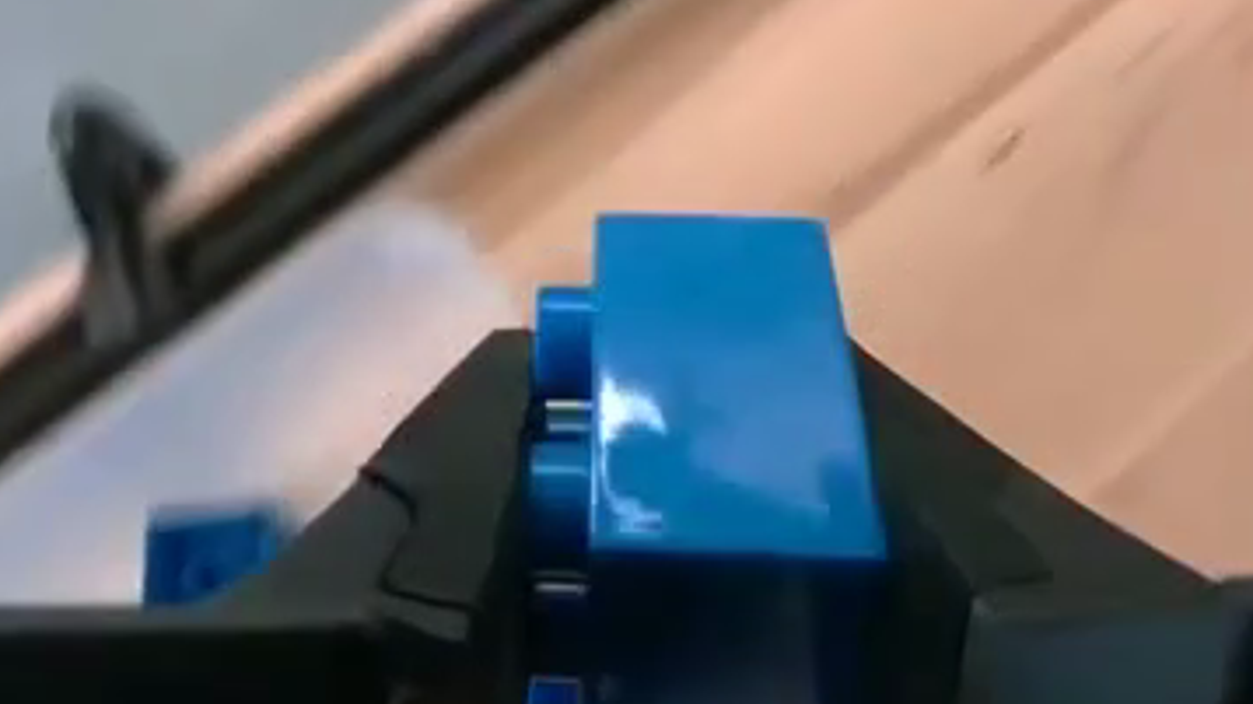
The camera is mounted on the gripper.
To pick up the blue block @ x=726, y=390, how wide is it across?
A. 0.04m B. 0.02m
=> B. 0.02m
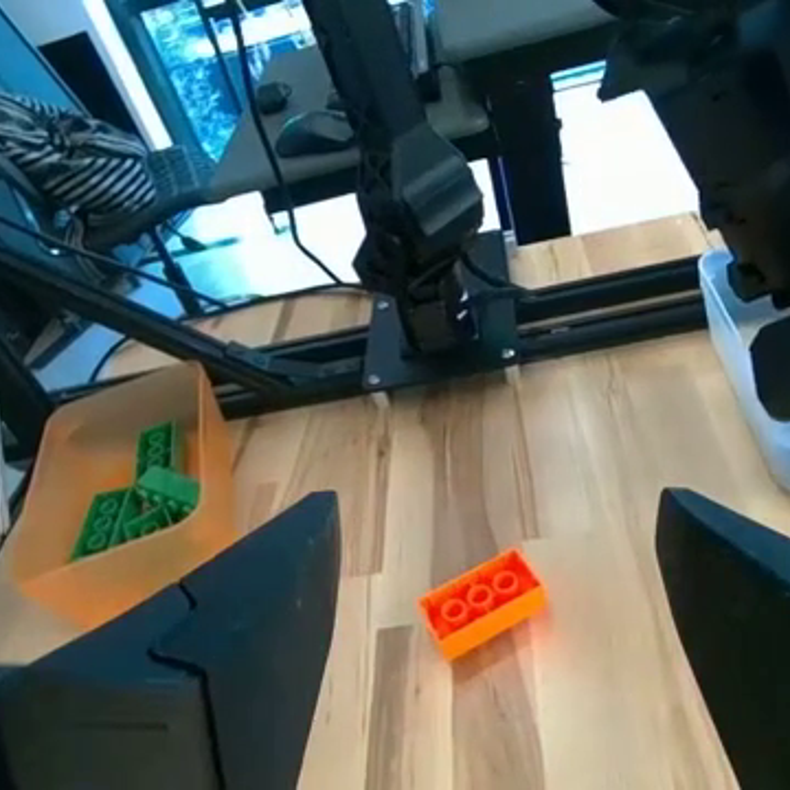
To pick up the orange block @ x=492, y=600, how wide is it across?
A. 0.05m B. 0.04m
=> B. 0.04m
